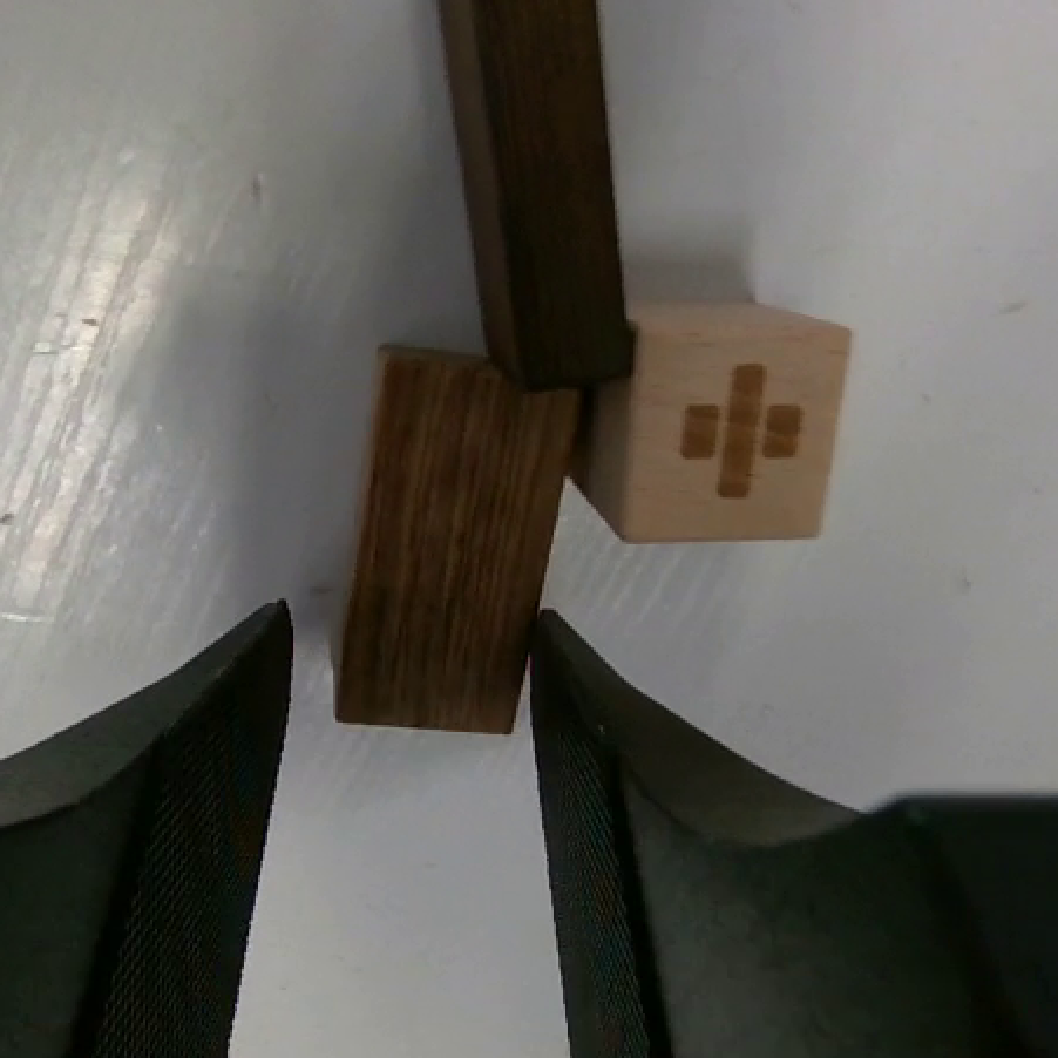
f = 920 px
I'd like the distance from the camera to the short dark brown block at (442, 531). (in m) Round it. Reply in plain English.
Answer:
In this image, the depth of the short dark brown block at (442, 531) is roughly 0.13 m.
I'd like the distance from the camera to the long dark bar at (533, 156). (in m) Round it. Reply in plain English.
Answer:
In this image, the depth of the long dark bar at (533, 156) is roughly 0.11 m.
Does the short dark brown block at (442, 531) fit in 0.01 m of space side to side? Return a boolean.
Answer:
False
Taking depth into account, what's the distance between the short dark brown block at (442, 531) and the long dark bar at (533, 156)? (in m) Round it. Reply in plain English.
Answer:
Going straight from the short dark brown block at (442, 531) to the long dark bar at (533, 156) covers 0.05 m.
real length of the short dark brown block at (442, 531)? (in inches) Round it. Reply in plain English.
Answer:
At its longest, the short dark brown block at (442, 531) measures roughly 2 in.
